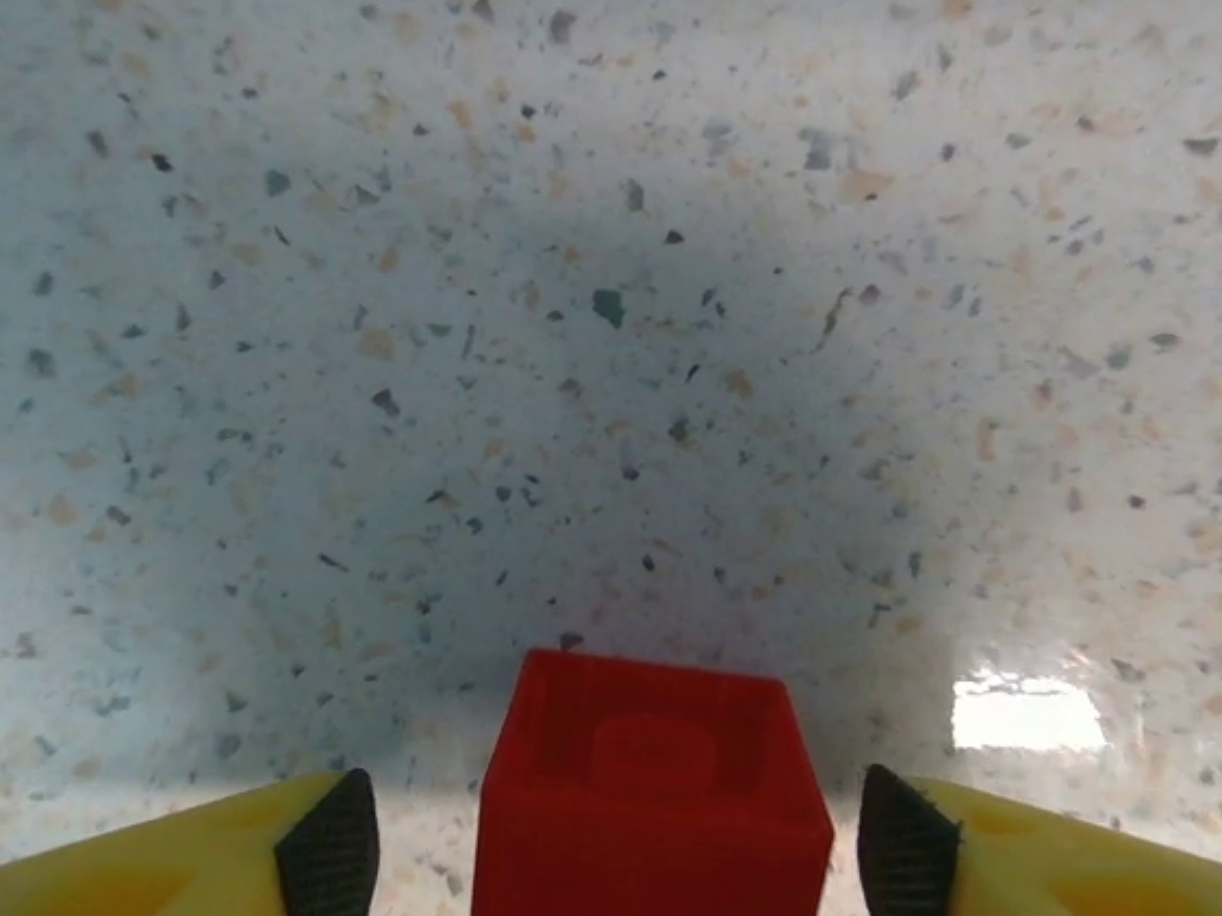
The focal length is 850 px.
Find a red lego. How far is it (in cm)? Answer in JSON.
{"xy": [658, 834], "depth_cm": 7.5}
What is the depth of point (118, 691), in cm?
10.8
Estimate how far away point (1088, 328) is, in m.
0.09
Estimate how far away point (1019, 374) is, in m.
0.09
